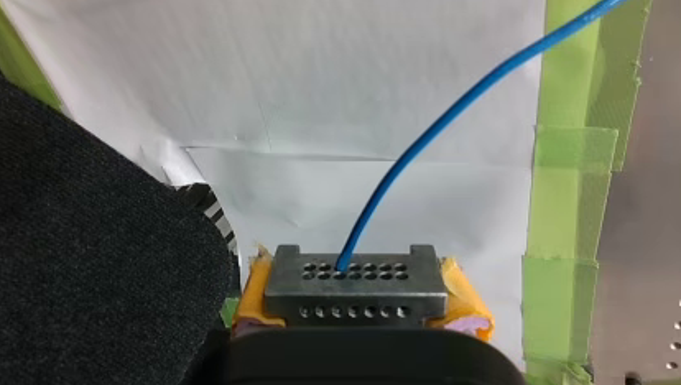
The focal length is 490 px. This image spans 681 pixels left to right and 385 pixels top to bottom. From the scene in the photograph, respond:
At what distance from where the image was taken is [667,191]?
10.09 inches

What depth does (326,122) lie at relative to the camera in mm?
331

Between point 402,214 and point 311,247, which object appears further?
point 311,247

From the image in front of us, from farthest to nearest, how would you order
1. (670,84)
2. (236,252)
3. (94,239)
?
(236,252) → (94,239) → (670,84)

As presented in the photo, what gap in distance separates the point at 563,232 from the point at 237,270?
30.3 cm

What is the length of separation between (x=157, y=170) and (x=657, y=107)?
37.2 centimetres

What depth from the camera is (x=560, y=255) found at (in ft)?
1.001

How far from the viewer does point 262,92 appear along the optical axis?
34.3cm

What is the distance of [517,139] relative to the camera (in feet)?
0.890

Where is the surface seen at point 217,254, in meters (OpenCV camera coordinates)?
(-0.111, 0.056, 0.451)

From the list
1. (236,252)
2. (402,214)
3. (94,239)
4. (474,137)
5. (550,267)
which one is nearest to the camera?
(474,137)

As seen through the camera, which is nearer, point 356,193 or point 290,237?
point 356,193

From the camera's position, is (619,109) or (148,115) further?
(148,115)

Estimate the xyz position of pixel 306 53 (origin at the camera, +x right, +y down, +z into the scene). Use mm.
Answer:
(-21, -85, 306)

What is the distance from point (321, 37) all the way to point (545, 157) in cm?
14.4

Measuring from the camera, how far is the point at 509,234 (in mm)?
311

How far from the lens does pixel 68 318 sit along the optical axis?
0.354m

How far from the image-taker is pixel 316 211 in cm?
38.7

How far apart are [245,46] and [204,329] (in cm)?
23.7

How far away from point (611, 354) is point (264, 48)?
1.025ft

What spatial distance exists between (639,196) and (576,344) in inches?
5.27

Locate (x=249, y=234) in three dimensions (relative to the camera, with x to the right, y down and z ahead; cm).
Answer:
(-8.3, 3.8, 45.0)

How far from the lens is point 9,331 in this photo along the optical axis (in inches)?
12.82
